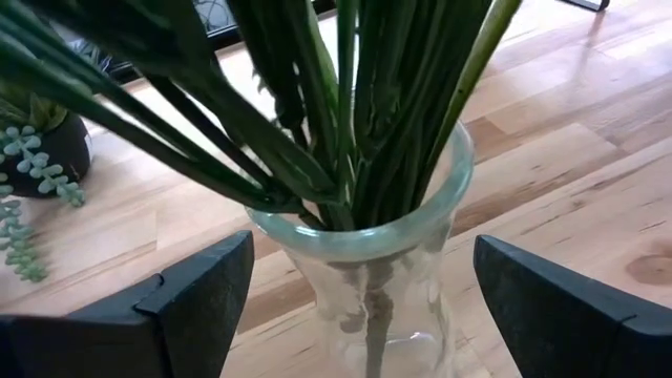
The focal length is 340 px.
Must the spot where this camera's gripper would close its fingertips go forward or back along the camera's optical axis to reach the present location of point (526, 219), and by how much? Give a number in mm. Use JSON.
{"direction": "forward", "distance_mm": 100}

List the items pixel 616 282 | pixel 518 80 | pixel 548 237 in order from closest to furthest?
pixel 616 282 < pixel 548 237 < pixel 518 80

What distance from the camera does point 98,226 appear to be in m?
0.28

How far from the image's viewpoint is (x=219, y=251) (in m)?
0.09

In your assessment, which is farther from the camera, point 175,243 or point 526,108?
point 526,108

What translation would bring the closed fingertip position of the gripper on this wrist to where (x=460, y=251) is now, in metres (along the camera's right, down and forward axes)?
(0.063, 0.017, 0.094)

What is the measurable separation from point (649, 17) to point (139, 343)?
0.48 meters

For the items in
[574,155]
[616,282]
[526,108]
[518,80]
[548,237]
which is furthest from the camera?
[518,80]

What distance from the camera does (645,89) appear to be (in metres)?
0.27

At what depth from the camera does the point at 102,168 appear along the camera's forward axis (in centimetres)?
32.9

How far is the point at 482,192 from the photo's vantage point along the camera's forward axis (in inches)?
9.03

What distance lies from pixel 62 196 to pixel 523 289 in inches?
14.12

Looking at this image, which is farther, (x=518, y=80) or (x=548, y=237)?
(x=518, y=80)

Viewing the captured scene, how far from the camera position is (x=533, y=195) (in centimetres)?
22.0

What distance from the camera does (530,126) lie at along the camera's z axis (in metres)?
0.26

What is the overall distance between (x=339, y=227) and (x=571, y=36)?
0.38m

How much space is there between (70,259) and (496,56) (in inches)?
16.25

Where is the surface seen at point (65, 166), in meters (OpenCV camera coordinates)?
(-0.243, -0.023, 0.300)

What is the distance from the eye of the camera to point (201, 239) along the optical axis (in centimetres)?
24.6

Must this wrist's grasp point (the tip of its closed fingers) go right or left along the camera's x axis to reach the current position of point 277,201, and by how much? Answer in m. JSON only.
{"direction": "left", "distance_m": 0.023}

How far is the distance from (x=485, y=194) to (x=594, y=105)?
0.13 meters

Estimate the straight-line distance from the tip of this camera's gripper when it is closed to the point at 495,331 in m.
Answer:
0.11

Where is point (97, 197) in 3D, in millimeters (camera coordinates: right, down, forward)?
(-214, 6, 299)

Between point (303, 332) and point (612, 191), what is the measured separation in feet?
0.68

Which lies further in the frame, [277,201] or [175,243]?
[175,243]

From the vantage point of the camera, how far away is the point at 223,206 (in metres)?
0.27

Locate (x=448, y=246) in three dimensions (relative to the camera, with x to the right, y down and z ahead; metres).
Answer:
(0.068, 0.033, 0.207)
